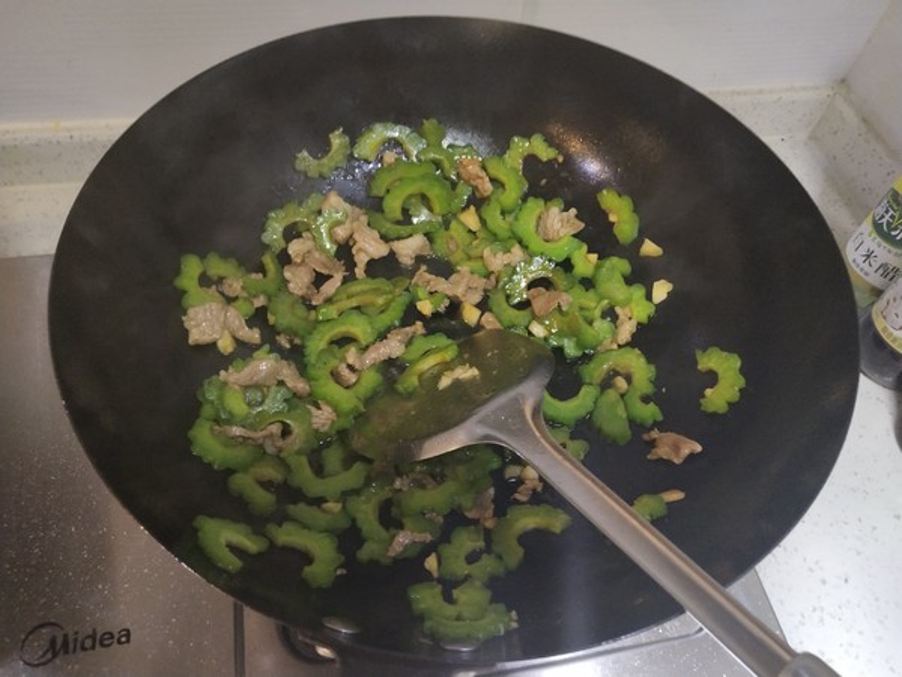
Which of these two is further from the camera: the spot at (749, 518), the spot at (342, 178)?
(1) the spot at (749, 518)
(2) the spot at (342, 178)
(2) the spot at (342, 178)
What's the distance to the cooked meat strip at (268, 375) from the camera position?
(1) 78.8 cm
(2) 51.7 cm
(2) 51.7 cm
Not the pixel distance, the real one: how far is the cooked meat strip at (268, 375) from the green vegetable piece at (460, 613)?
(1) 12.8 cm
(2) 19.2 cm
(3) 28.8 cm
(1) 12.8 cm
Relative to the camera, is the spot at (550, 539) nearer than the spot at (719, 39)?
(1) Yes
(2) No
(1) Yes
